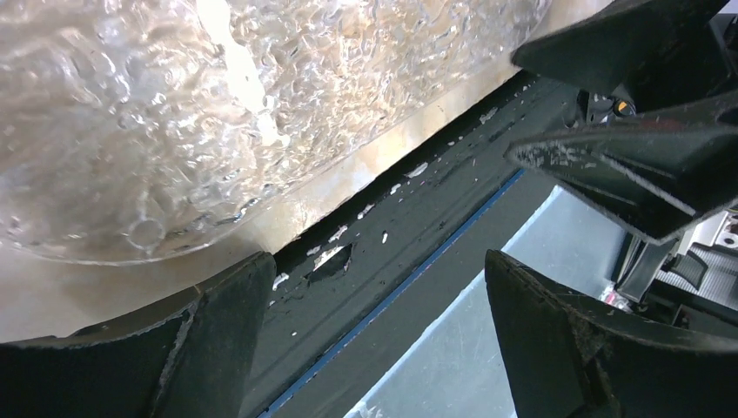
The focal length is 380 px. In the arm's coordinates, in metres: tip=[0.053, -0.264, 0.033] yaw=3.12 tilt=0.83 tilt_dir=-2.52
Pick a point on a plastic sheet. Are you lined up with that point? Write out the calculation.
Plastic sheet: pixel (183, 104)
Going straight down, the gripper lands at: (330, 230)
Error right in the image ≈ -0.053 m
Error up in the image ≈ 0.061 m
Image right, in the arm's axes = (cos(yaw), sin(yaw)) = (cos(3.12), sin(3.12)) = (-1.000, 0.022)
Image up, in the arm's axes = (-sin(yaw), cos(yaw)) = (-0.022, -1.000)
Move = error right * image right + error up * image up = -0.053 * (-1.000, 0.022) + 0.061 * (-0.022, -1.000) = (0.052, -0.062) m
Goal = tip + move = (0.053, -0.264) + (0.052, -0.062) = (0.105, -0.326) m
Length of the move = sqrt(0.052^2 + (-0.062)^2) = 0.081 m
Lined up (within 0.02 m)? 0.081 >= 0.02, so no
